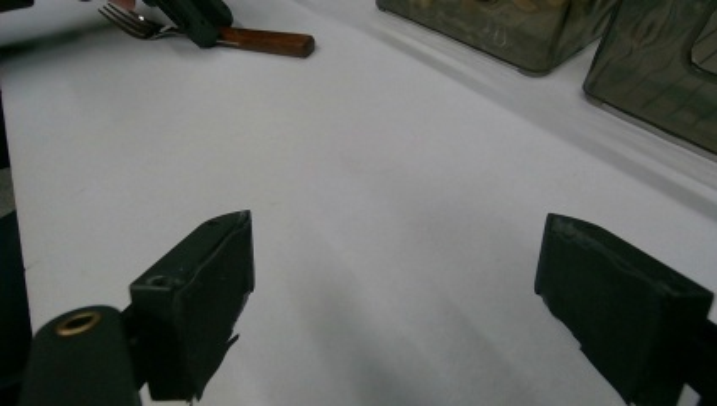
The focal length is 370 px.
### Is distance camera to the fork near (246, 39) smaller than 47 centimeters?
yes

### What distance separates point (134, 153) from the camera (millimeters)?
212 millimeters

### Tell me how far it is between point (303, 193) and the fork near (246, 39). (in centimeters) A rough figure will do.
16 centimeters

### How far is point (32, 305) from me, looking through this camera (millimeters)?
155 millimeters

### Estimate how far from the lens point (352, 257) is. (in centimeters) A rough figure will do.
15 centimeters

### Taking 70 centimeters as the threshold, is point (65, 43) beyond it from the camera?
no

